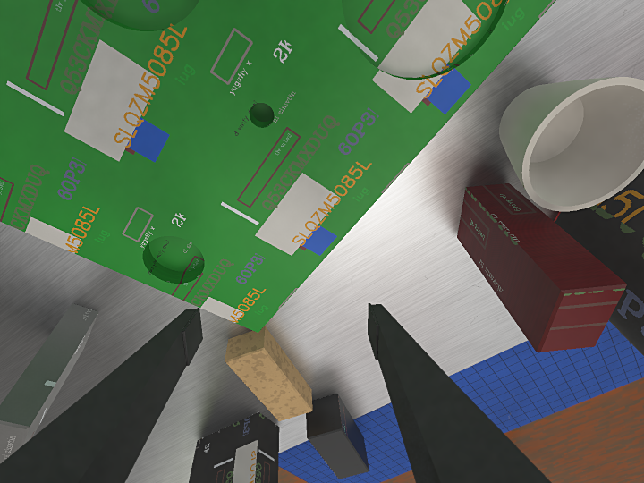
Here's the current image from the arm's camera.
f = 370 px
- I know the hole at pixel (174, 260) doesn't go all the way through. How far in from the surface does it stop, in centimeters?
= 0.9
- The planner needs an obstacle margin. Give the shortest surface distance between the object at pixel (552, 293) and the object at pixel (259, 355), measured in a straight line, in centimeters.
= 11.2
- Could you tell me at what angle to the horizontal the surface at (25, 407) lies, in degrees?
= 90
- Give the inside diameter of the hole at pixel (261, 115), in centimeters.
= 0.9
